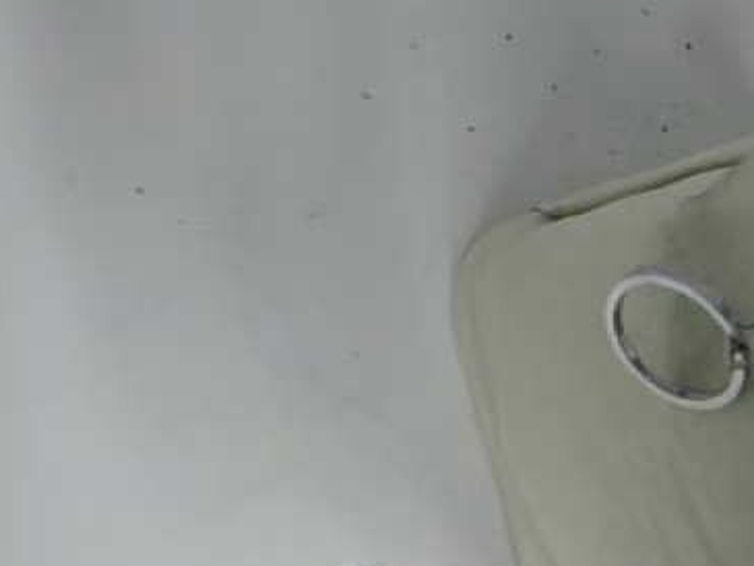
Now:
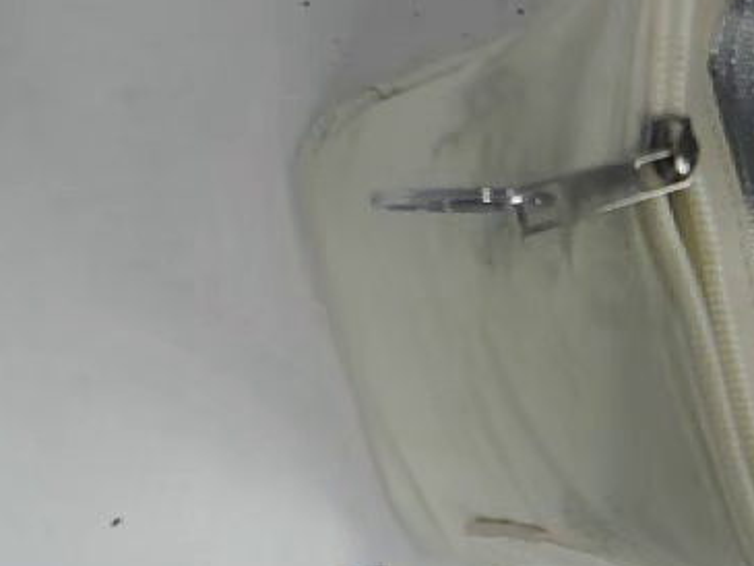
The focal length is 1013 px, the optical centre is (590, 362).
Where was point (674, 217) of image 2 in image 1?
out of view
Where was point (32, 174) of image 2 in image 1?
[239, 293]
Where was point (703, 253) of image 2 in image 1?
out of view
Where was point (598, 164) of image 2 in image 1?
out of view
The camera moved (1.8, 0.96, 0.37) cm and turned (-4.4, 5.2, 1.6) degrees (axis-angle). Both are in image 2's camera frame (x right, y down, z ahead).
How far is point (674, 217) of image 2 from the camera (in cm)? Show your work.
Match in image 1: out of view, so can't triangulate
Depth: about 15.3 cm
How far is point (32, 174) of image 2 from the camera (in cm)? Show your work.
Match in image 1: (239, 293)
Lens distortion: small
With the camera's turn undone = (239, 293) rotated by (4.4, -5.2, -1.6) degrees = (126, 222)
Parallax in x = 126 - 32 = 94 px
Pixels from centre = 126 - 590 = -464 px
Depth = (focal length * move right - pixels from centre * move ahead) / parallax = (1013 * 1.8 - (-464) * 0.37) / 94 = (1823.4 - (-171.68)) / 94 = 1995.08 / 94 = 21.2 cm
